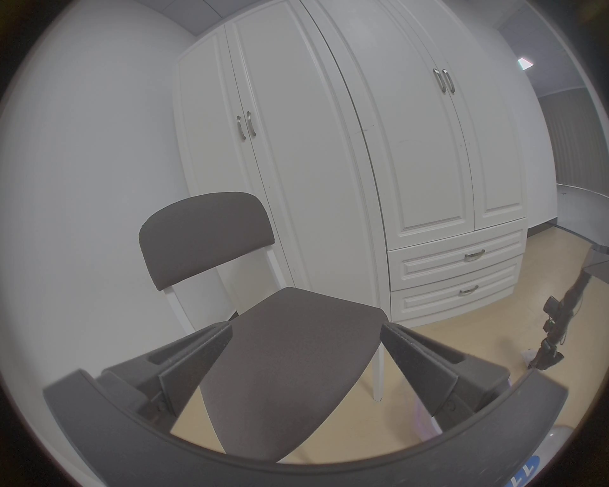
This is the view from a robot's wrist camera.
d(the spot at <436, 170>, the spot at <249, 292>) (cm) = 94.6
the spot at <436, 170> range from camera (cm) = 45.5
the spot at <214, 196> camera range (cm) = 43.7
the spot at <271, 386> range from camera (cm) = 21.5
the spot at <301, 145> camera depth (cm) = 53.0
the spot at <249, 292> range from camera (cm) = 76.7
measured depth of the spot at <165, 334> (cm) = 57.9
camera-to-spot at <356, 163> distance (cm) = 51.3
